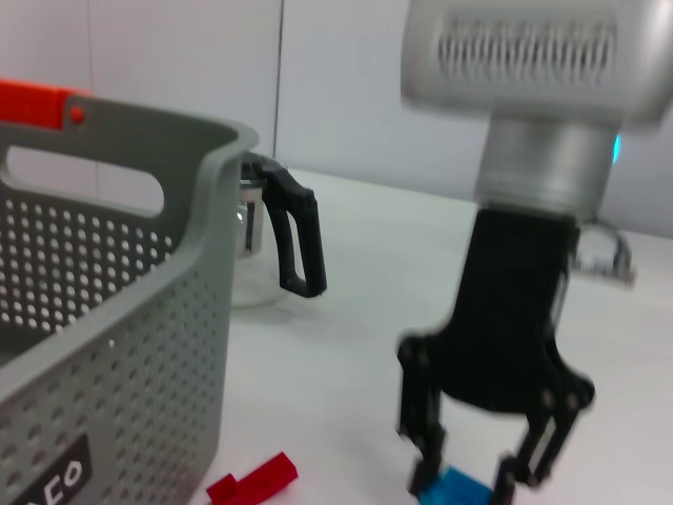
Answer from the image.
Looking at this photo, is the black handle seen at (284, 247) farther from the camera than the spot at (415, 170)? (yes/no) No.
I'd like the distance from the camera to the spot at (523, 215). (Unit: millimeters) Its depth is about 281mm.
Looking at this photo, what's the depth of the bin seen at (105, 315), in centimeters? Depth: 21.5cm.
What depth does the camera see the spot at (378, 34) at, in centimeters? Roughly 83.8cm.
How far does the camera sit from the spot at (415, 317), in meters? Roughly 0.565m.
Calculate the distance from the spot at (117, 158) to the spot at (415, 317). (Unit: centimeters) Close to 30.2cm.
